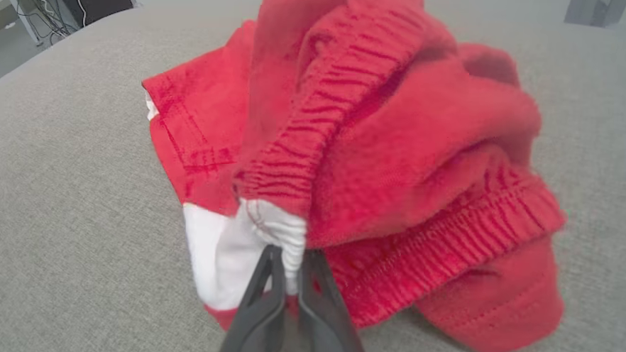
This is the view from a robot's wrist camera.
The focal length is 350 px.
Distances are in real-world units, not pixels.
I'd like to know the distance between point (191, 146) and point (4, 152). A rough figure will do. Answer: 193 millimeters
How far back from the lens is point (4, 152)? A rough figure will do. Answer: 275 millimeters
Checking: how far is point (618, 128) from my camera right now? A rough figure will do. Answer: 186 millimeters
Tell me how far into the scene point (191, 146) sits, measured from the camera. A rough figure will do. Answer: 215 millimeters
